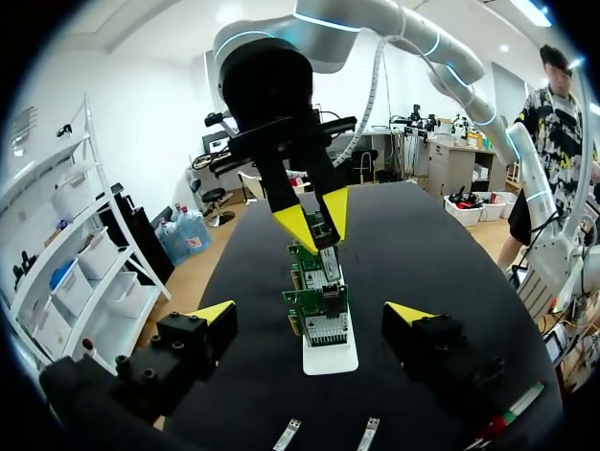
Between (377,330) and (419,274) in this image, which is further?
(419,274)

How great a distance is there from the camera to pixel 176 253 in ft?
5.759

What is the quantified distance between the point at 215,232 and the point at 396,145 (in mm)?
2582

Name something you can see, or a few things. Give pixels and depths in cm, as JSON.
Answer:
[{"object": "slim silver optical module", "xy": [328, 250], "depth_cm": 15.4}]

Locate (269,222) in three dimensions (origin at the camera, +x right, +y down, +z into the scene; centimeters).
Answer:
(-9.6, -1.1, 63.7)

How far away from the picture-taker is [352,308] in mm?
322

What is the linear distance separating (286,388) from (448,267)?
1.273ft

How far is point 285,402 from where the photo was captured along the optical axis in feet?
0.648

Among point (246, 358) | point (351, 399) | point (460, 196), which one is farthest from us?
point (460, 196)

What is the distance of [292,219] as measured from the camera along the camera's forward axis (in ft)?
0.459

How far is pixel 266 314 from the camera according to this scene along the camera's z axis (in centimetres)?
34.2

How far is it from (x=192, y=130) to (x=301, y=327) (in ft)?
10.761

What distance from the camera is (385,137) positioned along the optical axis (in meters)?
2.456

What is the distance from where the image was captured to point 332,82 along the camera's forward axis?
7.746 ft

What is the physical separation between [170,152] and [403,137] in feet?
10.100

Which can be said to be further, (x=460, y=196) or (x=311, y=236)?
(x=460, y=196)

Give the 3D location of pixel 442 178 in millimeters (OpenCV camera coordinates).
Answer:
(1417, -479, 1617)

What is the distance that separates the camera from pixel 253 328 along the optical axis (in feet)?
1.040
